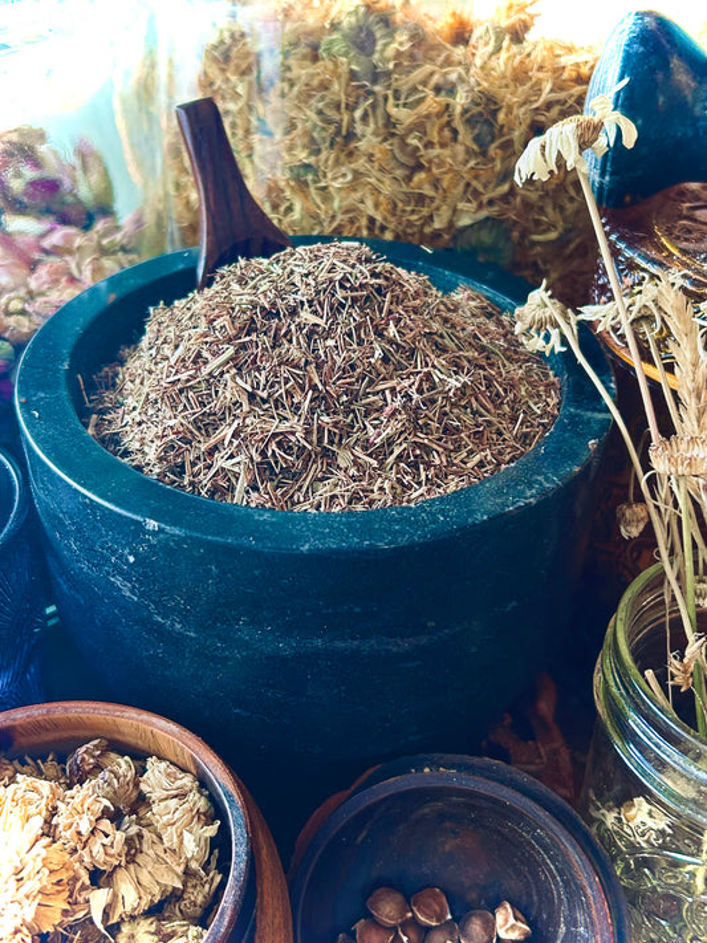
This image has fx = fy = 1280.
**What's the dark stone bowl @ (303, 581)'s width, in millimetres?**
141

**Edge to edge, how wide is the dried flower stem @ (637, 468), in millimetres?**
2

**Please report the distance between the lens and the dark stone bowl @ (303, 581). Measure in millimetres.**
285

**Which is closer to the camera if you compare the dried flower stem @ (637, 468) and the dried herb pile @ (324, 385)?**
dried flower stem

